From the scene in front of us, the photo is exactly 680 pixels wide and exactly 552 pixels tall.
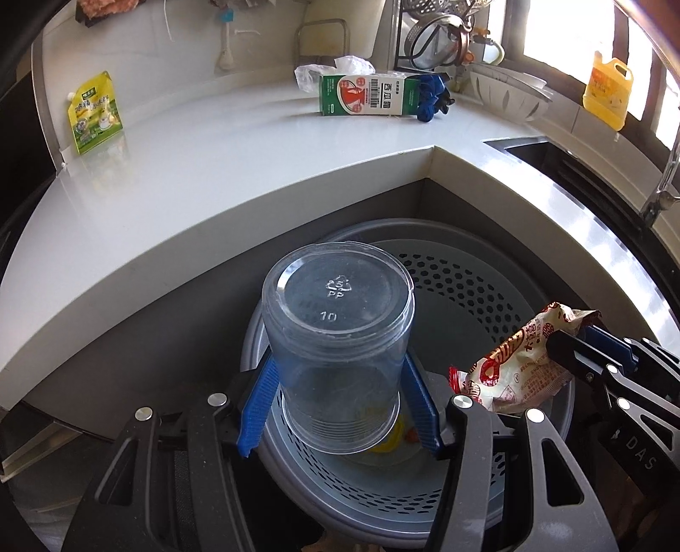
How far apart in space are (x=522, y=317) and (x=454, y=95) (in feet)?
2.062

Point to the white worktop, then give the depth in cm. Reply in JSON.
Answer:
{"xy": [213, 170], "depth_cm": 16.5}

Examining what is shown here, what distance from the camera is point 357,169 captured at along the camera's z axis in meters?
0.176

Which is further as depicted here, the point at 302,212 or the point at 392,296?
the point at 302,212

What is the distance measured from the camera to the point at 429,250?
24.9 centimetres

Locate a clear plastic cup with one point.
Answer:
[338,340]

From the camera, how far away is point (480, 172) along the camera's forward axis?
7.40 inches

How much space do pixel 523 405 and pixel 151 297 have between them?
231 mm

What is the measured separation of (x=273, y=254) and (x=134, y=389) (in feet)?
0.563

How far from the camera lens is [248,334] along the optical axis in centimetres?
16.5

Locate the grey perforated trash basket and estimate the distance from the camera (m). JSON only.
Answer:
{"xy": [468, 289], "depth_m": 0.259}

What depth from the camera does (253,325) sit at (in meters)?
0.168

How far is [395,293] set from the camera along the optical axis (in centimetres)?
8.1

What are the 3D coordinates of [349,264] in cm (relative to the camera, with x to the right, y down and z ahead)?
(0.3, -0.7, 8.8)

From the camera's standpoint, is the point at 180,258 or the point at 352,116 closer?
the point at 180,258

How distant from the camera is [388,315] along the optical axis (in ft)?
0.247

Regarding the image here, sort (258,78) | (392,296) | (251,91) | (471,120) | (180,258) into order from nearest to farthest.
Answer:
(392,296) → (180,258) → (471,120) → (251,91) → (258,78)

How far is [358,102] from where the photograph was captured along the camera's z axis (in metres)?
0.244

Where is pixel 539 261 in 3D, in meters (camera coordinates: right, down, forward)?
(0.175, -0.020, 0.180)

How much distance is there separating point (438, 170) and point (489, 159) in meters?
0.059
